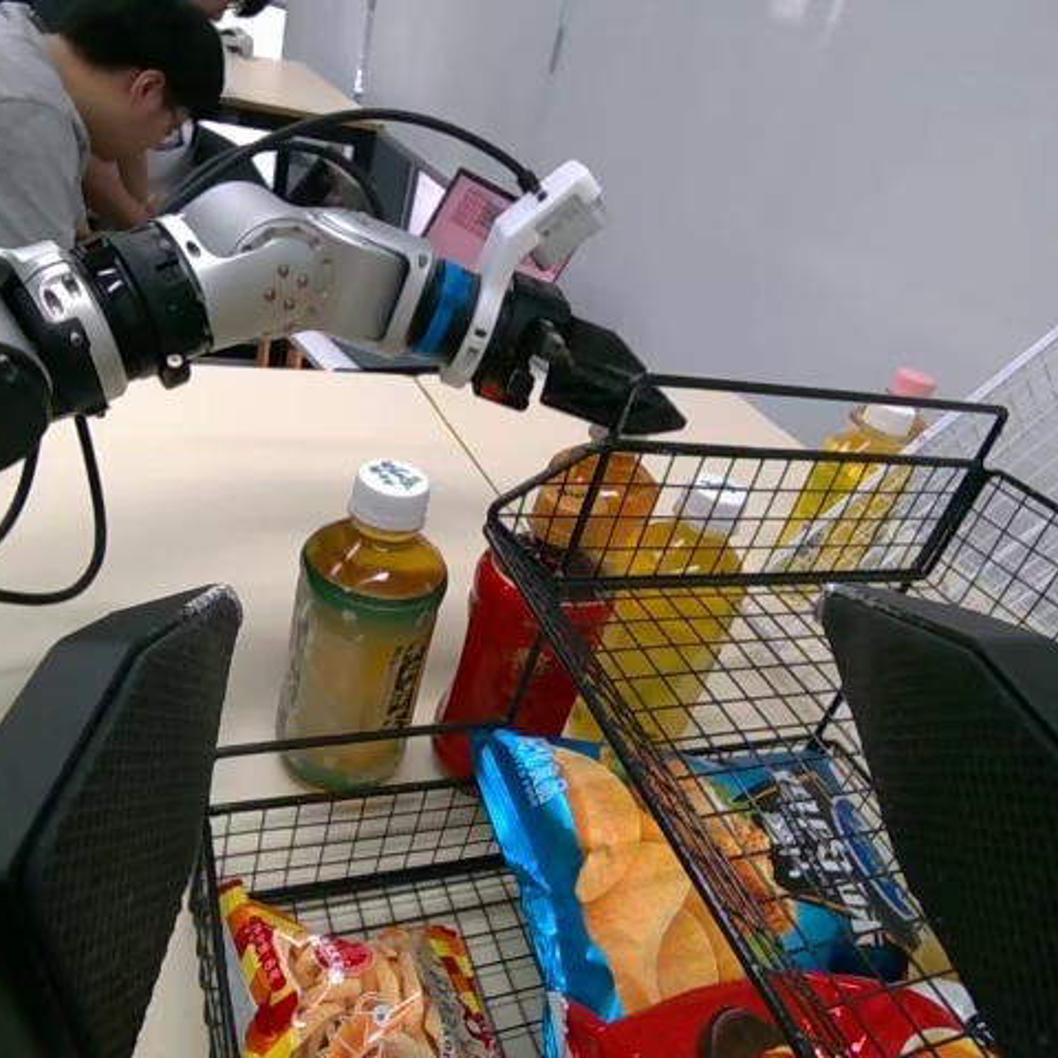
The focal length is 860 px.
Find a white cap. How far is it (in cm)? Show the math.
Location: (389, 501)
Edges: (354, 488), (425, 502)
Apparent span = √((425 − 354)² + (502 − 488)²) = 72 px
Physical span ≈ 2.7 cm
Depth = focal length × physical span ÷ apparent span = 860 × 2.7 ÷ 72 = 32.2 cm
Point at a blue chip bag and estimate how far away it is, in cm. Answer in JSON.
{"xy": [624, 935], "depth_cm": 27.0}
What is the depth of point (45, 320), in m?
0.31
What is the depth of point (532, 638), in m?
0.35
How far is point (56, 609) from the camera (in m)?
0.43
